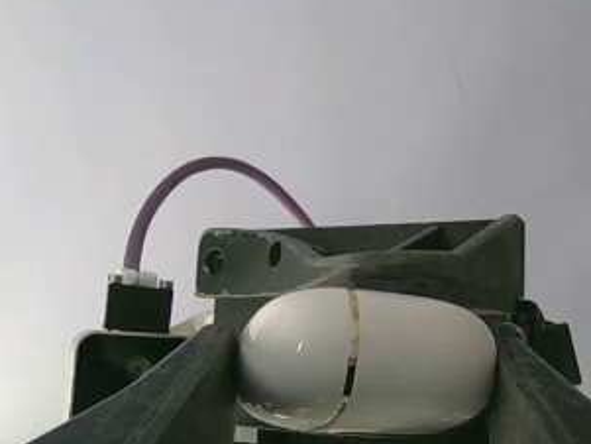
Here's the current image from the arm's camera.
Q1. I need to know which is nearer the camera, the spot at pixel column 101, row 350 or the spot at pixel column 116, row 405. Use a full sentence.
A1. Of the spot at pixel column 101, row 350 and the spot at pixel column 116, row 405, the lower depth value goes to the spot at pixel column 116, row 405.

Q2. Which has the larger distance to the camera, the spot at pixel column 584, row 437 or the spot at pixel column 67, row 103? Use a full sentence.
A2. Comparing how far the spot at pixel column 584, row 437 and the spot at pixel column 67, row 103 are from the camera, the farther is the spot at pixel column 67, row 103.

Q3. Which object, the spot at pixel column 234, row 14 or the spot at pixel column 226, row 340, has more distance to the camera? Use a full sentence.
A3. In this photo, of the spot at pixel column 234, row 14 and the spot at pixel column 226, row 340, the more distant one is the spot at pixel column 234, row 14.

